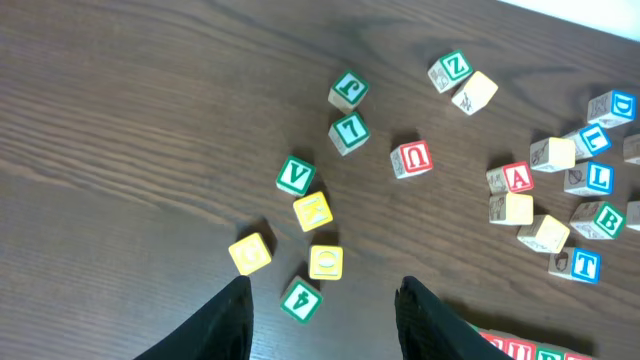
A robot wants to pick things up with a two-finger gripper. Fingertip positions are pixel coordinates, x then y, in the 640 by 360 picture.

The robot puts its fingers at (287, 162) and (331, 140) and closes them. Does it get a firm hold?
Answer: No

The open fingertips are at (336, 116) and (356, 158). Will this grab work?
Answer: Yes

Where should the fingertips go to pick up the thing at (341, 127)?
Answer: [[316, 126], [376, 148]]

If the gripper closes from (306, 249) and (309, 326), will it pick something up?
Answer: No

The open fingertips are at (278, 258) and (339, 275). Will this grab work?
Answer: No

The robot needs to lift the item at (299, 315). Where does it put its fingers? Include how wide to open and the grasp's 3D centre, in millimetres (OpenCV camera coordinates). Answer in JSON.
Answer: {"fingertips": [[278, 279], [321, 313]], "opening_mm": 53, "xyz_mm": [-22, 113, 316]}

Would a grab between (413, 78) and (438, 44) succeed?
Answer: No

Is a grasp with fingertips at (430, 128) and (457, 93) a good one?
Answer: No

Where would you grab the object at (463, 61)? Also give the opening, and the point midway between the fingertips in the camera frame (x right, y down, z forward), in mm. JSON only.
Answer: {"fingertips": [[435, 57], [486, 109]], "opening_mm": 83, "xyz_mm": [160, -112, 374]}

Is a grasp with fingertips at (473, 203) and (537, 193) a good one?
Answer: Yes

